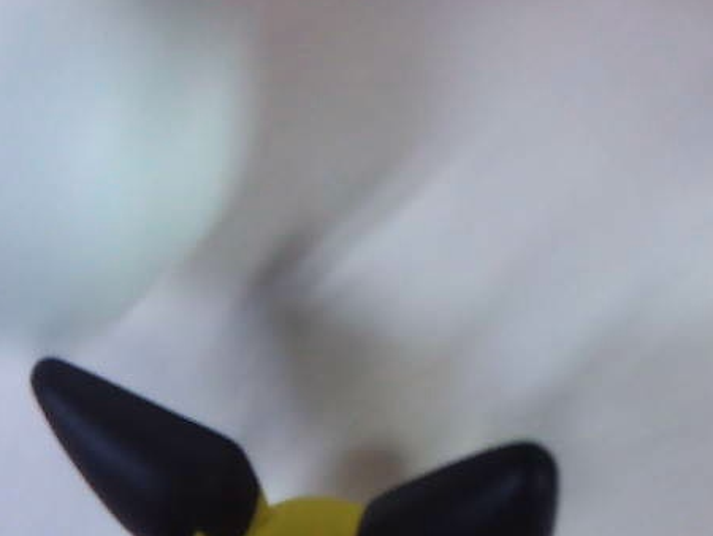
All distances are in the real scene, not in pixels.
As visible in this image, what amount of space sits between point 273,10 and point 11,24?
0.130 ft

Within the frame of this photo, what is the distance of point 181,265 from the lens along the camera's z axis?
0.390ft

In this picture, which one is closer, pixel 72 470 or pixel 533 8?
pixel 533 8

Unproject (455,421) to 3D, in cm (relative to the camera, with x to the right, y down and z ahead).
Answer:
(1.7, 2.6, 12.1)

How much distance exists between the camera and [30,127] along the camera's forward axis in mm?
116

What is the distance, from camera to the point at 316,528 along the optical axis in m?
0.089

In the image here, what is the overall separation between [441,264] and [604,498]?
50 millimetres

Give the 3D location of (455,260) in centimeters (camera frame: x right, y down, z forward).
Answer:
(1.6, -0.1, 11.5)

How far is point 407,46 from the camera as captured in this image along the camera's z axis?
4.25 inches

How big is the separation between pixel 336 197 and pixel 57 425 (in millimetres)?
50

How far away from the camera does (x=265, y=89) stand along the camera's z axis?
11.1 cm

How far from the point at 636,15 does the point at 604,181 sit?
0.082ft

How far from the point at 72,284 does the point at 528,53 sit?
0.266 feet

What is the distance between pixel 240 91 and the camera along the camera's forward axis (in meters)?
0.112

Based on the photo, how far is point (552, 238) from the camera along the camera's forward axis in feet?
0.369

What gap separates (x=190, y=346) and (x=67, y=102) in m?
0.043

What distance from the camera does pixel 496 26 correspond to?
4.18 inches

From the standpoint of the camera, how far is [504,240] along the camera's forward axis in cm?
11.3

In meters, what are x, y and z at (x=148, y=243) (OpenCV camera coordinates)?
(-0.033, -0.004, 0.118)
